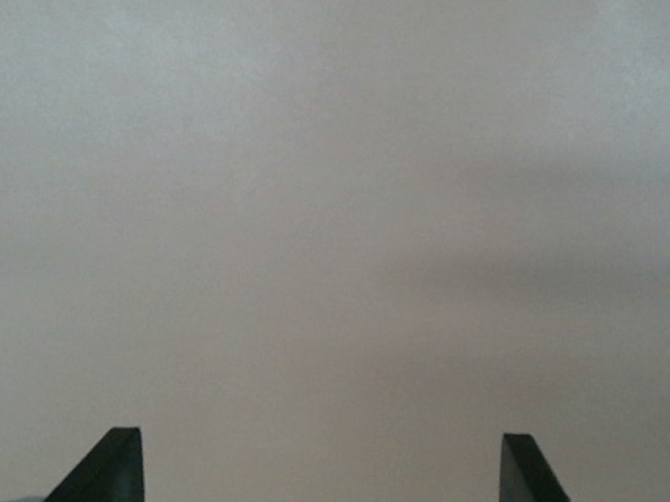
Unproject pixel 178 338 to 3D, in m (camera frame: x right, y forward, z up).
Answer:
(-0.158, 0.624, -0.088)

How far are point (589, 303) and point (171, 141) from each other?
44.2cm

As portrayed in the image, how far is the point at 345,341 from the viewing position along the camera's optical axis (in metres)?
0.622

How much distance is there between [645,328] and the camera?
2.011 ft

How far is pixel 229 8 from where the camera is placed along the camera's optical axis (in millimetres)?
551

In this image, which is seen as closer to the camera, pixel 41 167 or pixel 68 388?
pixel 41 167

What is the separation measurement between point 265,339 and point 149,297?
0.403 ft

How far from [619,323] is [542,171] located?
0.180 m

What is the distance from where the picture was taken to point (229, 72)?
56.4 cm

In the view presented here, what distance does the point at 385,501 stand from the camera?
662 mm

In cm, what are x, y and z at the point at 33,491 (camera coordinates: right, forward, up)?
(-32.1, 66.6, -25.7)

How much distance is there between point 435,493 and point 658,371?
0.883ft

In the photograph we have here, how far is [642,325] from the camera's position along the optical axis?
0.613 meters

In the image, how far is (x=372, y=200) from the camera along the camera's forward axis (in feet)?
1.931

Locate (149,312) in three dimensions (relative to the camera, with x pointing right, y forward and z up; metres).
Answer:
(-0.185, 0.619, -0.062)

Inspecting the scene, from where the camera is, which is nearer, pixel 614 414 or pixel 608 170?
pixel 608 170

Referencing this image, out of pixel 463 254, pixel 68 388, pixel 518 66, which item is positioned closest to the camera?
pixel 518 66

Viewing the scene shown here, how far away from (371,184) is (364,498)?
0.340 meters

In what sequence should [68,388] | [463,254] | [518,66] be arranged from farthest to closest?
[68,388] > [463,254] > [518,66]

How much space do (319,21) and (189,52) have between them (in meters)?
0.124

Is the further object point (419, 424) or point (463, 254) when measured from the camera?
point (419, 424)

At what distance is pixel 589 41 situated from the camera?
55.1 centimetres

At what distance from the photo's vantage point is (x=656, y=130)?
568mm
